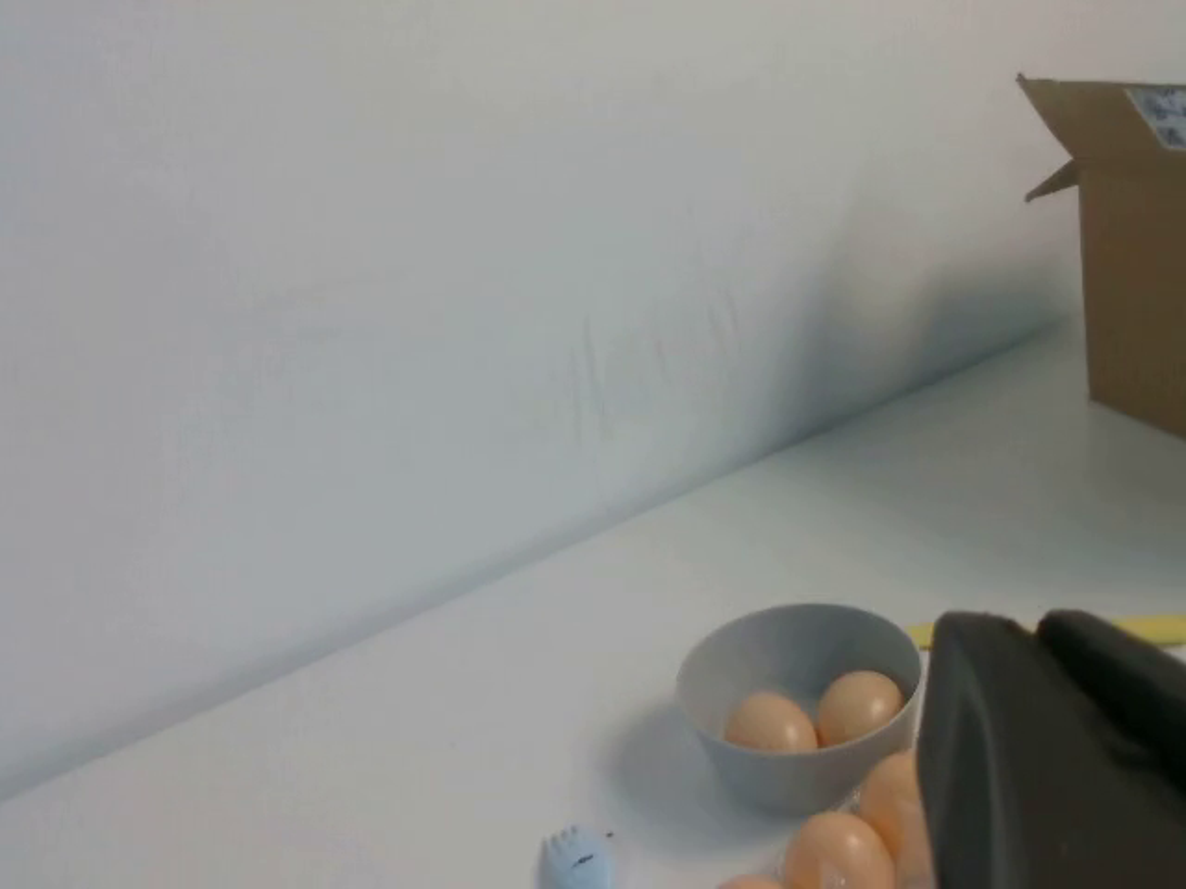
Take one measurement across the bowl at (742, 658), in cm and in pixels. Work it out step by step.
True size ≈ 11.5 cm
Opposite edges: (706, 755), (913, 643)
Size in pixels = √((913 − 706)² + (755 − 643)²) = 235 px
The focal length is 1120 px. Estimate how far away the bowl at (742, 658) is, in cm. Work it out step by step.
Distance = focal length × true size / size in pixels = 1120 × 11.5 / 235 = 54.8 cm
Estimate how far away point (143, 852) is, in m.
0.615
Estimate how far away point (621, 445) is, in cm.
81.1
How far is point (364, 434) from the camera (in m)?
0.700
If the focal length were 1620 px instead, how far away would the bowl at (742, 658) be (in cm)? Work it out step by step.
Distance = focal length × true size / size in pixels = 1620 × 11.5 / 235 = 79.3 cm
